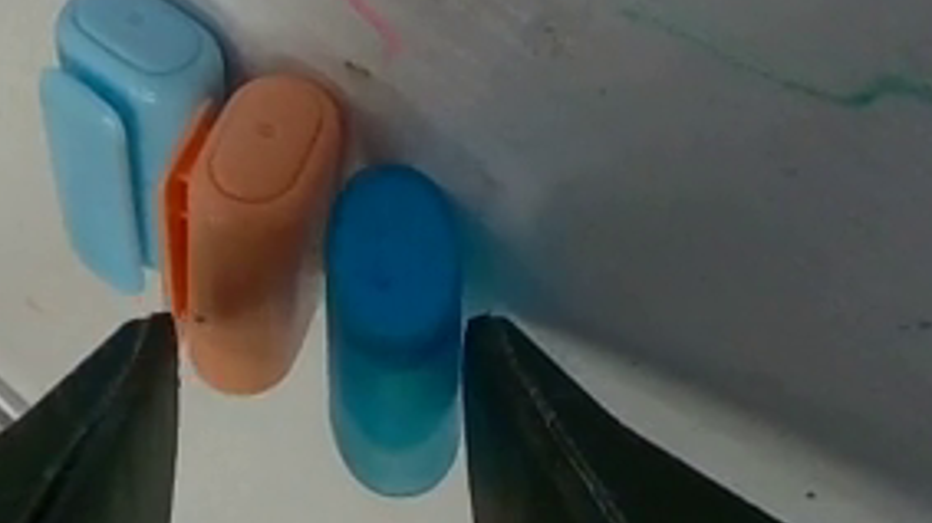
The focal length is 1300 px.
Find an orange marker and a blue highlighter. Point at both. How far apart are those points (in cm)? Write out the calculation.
Orange marker: pixel (255, 172), depth ≈ 14.6 cm
Blue highlighter: pixel (393, 271), depth ≈ 14.5 cm
Difference across the image ≈ 1.9 cm
Depth difference = 14.6 - 14.5 = 0.1 cm
Distance = sqrt(difference across the image^2 + depth difference^2) = sqrt(1.9^2 + 0.1^2) = 1.9 cm
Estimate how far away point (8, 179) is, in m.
0.238
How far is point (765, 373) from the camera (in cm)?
13.3
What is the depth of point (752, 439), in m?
0.140
